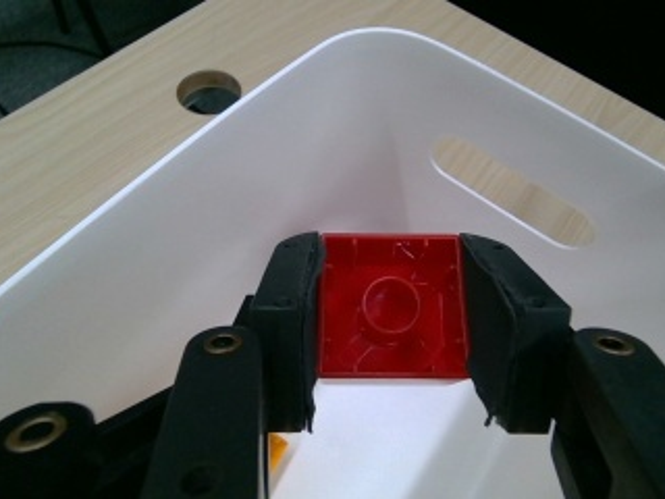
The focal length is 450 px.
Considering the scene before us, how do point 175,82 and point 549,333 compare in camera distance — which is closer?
point 549,333

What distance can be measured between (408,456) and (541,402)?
7.52 inches

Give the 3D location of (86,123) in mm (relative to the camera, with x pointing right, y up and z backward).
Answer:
(-179, 92, -335)

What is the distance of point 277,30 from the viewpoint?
403 mm

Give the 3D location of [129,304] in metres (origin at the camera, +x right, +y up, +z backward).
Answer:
(-0.073, -0.020, -0.166)

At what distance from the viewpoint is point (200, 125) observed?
0.346 metres

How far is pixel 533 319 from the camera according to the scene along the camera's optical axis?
2.52 inches

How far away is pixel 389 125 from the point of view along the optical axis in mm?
219

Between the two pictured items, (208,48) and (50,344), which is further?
(208,48)

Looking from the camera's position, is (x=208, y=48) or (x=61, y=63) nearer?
(x=208, y=48)

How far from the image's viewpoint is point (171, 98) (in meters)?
0.355

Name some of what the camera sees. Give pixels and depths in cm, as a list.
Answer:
- red brick (389, 317): 9.8 cm

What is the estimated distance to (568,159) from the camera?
0.576 feet

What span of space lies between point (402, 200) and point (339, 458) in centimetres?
14.4

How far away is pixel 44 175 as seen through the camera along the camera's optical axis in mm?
310

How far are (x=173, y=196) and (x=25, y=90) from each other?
4.351 feet

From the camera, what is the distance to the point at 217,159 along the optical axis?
161 millimetres

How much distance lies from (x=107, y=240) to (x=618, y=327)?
8.42 inches
